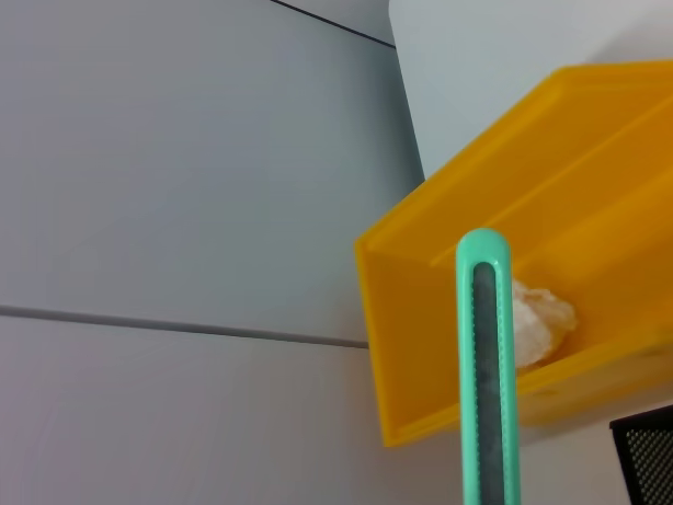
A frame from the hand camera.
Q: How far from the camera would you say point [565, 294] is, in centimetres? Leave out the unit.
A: 44.7
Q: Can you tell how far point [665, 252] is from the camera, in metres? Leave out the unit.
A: 0.392
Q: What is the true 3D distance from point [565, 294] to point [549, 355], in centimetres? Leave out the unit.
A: 4.4
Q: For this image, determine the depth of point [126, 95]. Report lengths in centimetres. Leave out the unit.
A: 51.8
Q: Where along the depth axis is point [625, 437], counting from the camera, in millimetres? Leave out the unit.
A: 285
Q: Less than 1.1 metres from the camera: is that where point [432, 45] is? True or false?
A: True
